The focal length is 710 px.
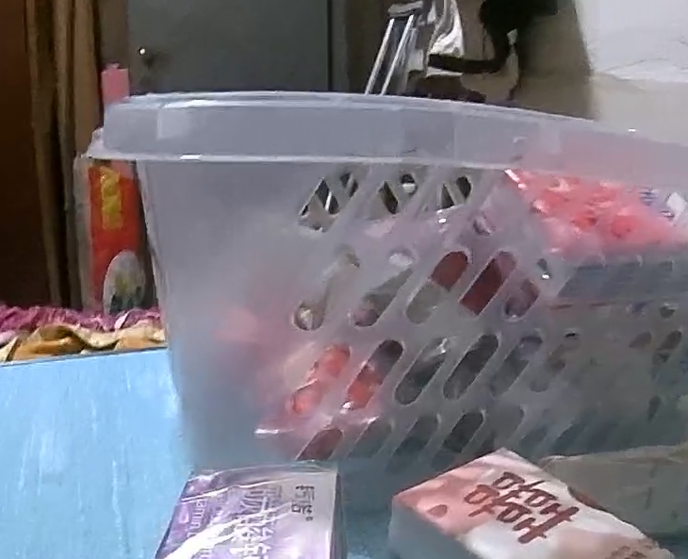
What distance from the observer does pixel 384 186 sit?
18.8 centimetres

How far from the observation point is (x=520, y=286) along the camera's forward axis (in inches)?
8.29

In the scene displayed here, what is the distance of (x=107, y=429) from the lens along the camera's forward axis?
0.882ft

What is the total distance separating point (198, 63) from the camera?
2508 mm

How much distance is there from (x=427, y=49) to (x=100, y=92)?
141.9cm

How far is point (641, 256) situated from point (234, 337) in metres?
0.135

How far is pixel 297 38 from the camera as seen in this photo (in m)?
2.617

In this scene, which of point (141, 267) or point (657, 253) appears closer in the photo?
point (657, 253)

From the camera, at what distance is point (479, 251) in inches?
7.92

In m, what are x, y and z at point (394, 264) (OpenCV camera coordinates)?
(0.014, -0.004, 0.194)

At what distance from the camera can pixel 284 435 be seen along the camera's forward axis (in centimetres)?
21.2

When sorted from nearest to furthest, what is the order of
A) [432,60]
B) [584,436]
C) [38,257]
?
[584,436]
[432,60]
[38,257]

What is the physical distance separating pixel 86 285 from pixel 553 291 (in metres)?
2.396

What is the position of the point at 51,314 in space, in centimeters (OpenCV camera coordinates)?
(-50.7, 4.7, 115.5)

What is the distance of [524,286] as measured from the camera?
0.211 metres

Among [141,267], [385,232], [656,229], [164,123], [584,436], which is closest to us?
[164,123]

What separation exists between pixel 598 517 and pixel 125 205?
2407 millimetres

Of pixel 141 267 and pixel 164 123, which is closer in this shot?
pixel 164 123

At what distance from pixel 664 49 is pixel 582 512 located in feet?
3.533

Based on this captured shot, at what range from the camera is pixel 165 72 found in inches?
97.41

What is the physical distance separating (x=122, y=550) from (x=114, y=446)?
68mm

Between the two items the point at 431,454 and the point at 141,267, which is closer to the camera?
the point at 431,454

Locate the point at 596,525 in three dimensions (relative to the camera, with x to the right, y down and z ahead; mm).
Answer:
(72, 64, 179)
